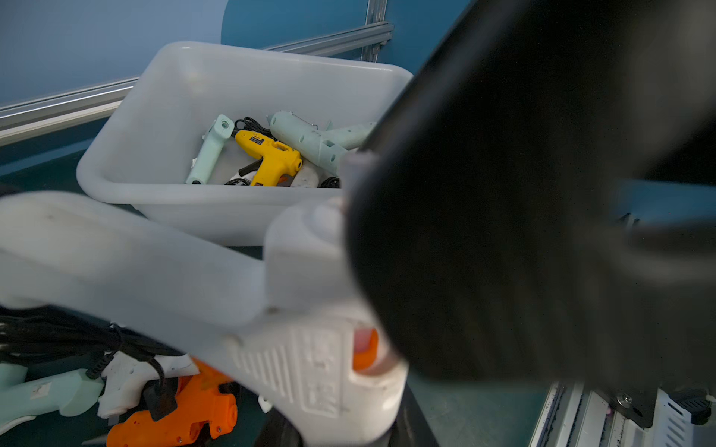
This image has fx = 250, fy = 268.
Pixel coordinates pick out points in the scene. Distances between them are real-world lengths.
The distance of point (215, 381) from point (110, 99) is about 15.4 in.
The nearer to the camera, of point (215, 381) and point (143, 97), is point (215, 381).
Between point (266, 26) and point (143, 79), the one that lies farther from the camera is point (266, 26).
Measured from the camera, point (182, 89) is 14.3 in away.
The distance between the lens and point (110, 99) is 13.8 in.
